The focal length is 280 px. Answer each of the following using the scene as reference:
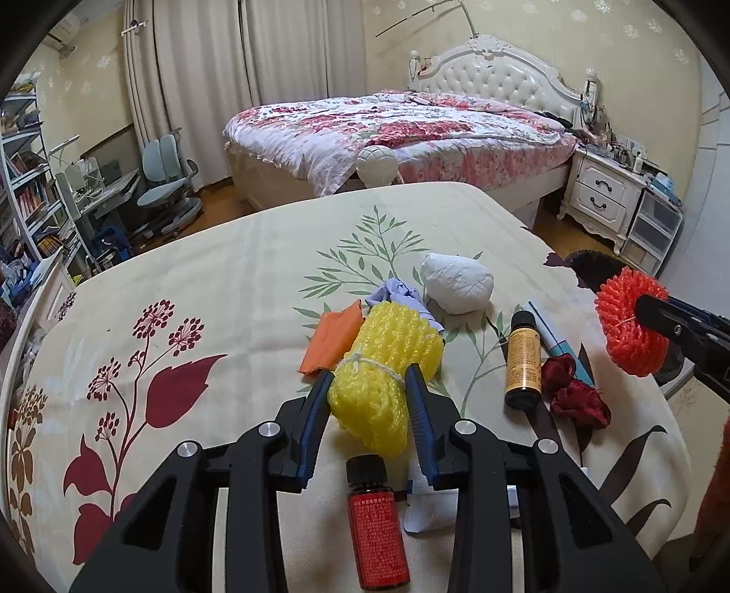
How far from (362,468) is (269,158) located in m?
1.052

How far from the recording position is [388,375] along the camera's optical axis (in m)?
0.116

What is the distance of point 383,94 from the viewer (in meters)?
1.859

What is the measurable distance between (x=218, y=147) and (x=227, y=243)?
2611 mm

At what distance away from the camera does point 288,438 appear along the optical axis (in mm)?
74

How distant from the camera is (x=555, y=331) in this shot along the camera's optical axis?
177mm

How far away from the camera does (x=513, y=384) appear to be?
0.144 m

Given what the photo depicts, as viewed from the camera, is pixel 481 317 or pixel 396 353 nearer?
pixel 396 353

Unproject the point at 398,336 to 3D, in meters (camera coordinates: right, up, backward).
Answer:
(0.014, -0.014, -0.128)

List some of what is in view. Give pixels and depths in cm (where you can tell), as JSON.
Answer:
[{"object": "yellow foam net", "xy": [383, 365]}, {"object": "table", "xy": [219, 283], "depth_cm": 25.5}]

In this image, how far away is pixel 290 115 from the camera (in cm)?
133.4

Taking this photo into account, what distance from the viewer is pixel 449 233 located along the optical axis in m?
0.291

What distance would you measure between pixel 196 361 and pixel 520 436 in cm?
23.5

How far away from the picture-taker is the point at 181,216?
1.827 metres

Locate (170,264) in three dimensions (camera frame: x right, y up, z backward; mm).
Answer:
(-254, 55, -295)

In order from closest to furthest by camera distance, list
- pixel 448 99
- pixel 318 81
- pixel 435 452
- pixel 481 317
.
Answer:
pixel 435 452 → pixel 481 317 → pixel 448 99 → pixel 318 81

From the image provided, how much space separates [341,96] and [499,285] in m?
3.241

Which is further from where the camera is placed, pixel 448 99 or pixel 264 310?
pixel 448 99
